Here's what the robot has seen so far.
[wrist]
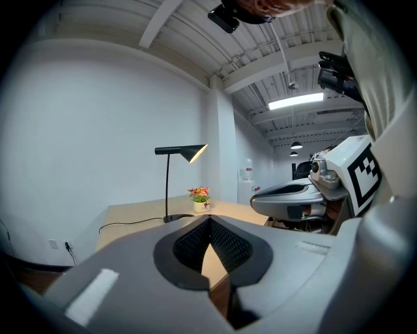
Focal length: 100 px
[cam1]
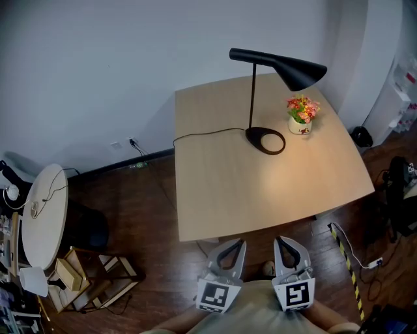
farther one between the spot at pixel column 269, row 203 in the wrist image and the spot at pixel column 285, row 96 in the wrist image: The spot at pixel column 285, row 96 in the wrist image
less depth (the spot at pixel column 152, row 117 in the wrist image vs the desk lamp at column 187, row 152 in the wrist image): The desk lamp at column 187, row 152 in the wrist image
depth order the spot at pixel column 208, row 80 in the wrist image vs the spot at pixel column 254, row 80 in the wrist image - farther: The spot at pixel column 208, row 80 in the wrist image
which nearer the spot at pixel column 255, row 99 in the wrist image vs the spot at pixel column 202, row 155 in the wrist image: The spot at pixel column 202, row 155 in the wrist image
